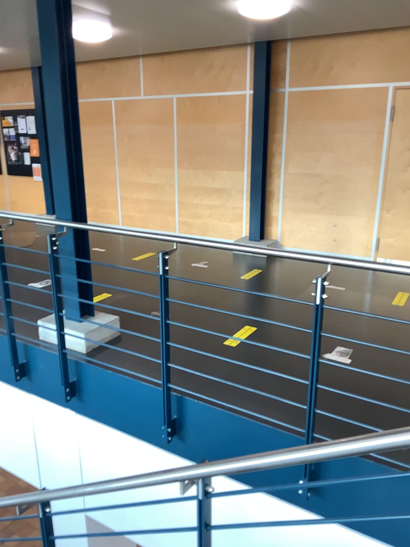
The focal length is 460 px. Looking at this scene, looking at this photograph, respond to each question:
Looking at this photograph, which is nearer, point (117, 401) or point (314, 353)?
point (314, 353)

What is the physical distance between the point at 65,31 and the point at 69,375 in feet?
7.77

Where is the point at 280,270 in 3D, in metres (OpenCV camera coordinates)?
(0.78, -0.03, 4.75)

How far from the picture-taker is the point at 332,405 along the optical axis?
8.35 feet

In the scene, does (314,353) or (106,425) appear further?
(106,425)

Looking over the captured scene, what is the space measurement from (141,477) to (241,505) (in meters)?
1.27

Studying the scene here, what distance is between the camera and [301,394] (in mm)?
2724

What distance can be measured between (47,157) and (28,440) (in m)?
2.33

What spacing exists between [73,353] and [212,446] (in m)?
1.22

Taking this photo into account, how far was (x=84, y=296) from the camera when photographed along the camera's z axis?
128 inches

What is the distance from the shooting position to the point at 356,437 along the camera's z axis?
1068 millimetres

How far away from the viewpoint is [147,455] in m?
3.09

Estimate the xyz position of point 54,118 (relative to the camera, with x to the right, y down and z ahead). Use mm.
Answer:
(-1041, -1069, 3136)

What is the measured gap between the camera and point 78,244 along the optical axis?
3337 mm

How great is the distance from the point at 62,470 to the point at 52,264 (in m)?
1.78

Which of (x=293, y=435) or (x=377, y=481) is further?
(x=293, y=435)

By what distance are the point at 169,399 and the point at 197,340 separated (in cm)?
66

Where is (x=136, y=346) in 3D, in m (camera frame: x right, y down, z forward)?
(-0.51, 0.54, 3.38)

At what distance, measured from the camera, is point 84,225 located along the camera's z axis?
116 inches

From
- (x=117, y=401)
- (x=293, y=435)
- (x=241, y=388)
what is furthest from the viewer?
(x=117, y=401)

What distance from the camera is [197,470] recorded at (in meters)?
1.37

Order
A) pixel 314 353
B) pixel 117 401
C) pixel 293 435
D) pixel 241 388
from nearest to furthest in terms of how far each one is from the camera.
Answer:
pixel 314 353
pixel 293 435
pixel 241 388
pixel 117 401

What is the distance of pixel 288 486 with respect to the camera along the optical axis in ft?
8.42
